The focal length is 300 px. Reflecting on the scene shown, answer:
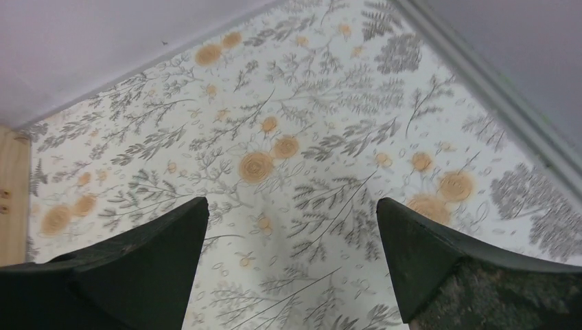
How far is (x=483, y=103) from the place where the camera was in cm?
30.8

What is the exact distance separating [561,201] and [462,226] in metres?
0.087

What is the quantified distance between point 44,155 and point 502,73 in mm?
590

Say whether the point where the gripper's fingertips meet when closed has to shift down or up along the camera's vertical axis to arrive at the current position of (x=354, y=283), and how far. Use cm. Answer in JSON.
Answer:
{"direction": "down", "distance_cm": 8.5}

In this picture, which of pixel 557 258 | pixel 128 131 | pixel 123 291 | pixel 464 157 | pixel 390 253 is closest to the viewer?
pixel 123 291

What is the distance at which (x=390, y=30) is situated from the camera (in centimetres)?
37.3

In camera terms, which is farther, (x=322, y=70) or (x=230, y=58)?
(x=230, y=58)

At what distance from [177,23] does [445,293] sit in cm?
47.1

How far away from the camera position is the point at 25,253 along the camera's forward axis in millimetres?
351

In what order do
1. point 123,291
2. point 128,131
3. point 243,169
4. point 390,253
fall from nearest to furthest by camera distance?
point 123,291 < point 390,253 < point 243,169 < point 128,131

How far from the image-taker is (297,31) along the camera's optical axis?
0.407 meters

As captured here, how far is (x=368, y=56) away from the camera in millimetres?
363

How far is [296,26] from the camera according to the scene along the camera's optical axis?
411mm

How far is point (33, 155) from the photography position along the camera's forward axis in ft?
1.373

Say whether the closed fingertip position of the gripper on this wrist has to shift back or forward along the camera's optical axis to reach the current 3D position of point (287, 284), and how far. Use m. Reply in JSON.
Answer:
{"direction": "forward", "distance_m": 0.128}

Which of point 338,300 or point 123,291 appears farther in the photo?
point 338,300

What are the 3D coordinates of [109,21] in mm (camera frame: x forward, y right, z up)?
(389, -244, 194)

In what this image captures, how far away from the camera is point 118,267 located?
0.247 feet

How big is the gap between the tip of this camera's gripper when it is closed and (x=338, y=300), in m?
0.156

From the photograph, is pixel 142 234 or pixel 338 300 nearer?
pixel 142 234

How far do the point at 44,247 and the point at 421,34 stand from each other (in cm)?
52.3

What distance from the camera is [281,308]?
0.270m

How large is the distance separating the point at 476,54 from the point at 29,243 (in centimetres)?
57.5

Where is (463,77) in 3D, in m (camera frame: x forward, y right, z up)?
(0.325, 0.187, 0.100)

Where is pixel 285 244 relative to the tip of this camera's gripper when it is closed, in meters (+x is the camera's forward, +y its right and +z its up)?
(0.144, -0.008, -0.056)

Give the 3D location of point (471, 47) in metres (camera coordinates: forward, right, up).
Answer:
(0.340, 0.205, 0.140)

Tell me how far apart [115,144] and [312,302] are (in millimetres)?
323
